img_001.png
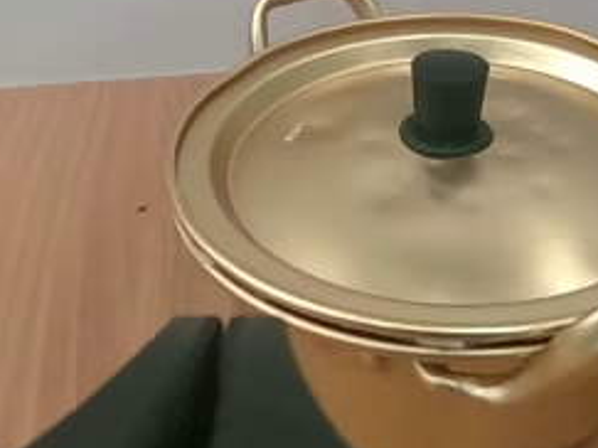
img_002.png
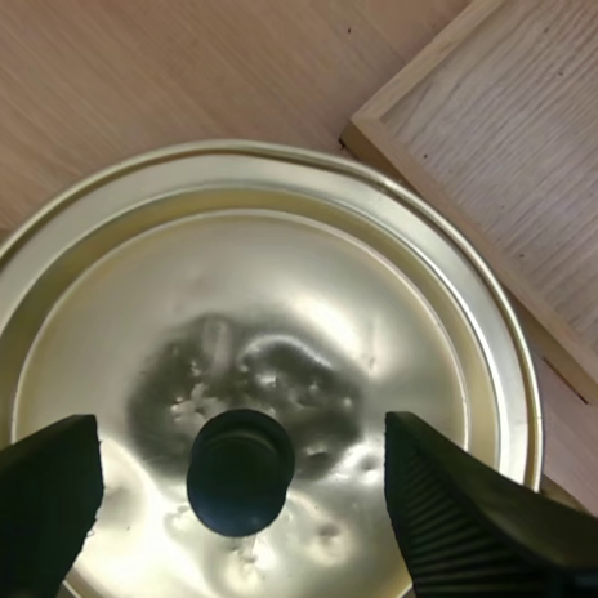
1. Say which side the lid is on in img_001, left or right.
right
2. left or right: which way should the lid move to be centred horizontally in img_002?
right
